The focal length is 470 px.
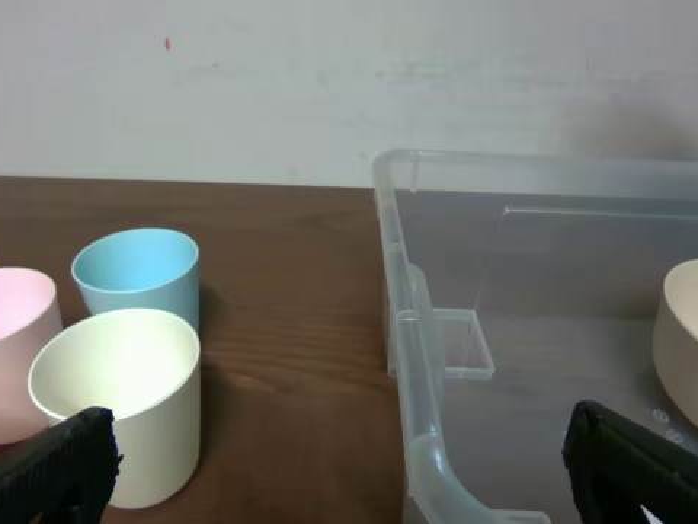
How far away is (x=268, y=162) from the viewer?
1.907 ft

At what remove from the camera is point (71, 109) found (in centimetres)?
54.6

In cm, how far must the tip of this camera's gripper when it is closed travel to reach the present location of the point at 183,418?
15.7

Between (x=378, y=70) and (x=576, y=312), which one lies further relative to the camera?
(x=378, y=70)

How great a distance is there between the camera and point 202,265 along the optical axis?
44.3cm

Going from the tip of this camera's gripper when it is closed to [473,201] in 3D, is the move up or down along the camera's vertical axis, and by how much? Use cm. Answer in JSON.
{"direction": "up", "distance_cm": 7.6}

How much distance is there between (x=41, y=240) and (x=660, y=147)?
2.292 ft

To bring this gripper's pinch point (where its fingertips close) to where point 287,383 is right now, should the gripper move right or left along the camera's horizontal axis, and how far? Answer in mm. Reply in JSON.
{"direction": "left", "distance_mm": 38}

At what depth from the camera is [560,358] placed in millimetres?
356

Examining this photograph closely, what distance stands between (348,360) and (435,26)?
364 mm

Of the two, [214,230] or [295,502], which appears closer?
[295,502]

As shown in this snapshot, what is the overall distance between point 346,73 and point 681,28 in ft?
1.149

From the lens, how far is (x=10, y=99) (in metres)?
0.540

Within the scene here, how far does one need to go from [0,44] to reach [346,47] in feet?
1.263

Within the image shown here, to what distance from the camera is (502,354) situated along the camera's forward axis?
14.06 inches

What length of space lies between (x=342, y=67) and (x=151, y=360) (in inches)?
15.22

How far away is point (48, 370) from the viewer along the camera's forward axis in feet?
0.726

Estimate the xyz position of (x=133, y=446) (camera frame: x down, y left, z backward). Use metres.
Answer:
(0.083, 0.097, -0.207)

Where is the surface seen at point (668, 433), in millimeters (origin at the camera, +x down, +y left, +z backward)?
(108, -202, -303)

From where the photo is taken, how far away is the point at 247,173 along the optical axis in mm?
590

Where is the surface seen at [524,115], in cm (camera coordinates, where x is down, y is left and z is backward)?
(-16.8, -20.1, -54.9)

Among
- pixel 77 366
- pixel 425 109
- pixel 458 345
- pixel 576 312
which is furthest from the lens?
pixel 425 109

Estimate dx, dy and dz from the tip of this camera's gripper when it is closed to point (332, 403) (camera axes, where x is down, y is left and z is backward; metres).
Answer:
(0.059, 0.007, -0.216)

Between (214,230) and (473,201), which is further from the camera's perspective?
(214,230)

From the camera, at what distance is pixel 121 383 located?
262mm

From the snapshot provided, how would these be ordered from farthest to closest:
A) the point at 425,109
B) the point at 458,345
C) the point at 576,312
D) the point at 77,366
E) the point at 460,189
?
the point at 425,109 → the point at 576,312 → the point at 458,345 → the point at 460,189 → the point at 77,366

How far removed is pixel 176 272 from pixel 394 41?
13.62 inches
